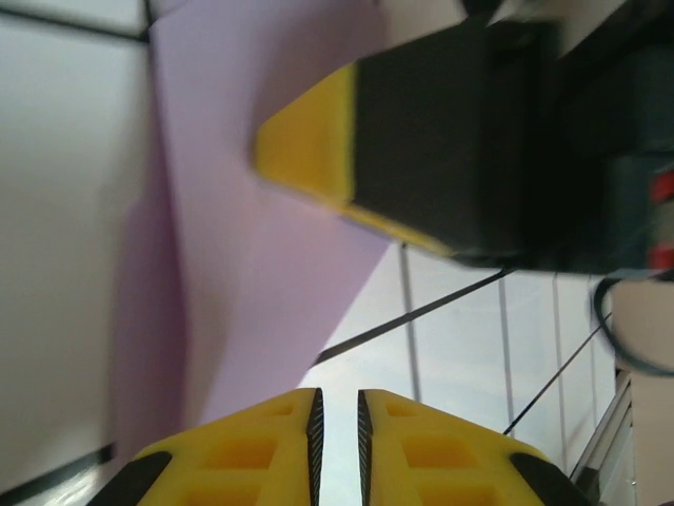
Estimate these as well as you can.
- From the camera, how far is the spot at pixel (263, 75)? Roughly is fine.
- The camera is 13 centimeters from the spot at pixel (263, 75).
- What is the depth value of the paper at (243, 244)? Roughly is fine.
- Maybe 13 centimeters.
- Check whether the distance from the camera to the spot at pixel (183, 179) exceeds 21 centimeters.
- No.
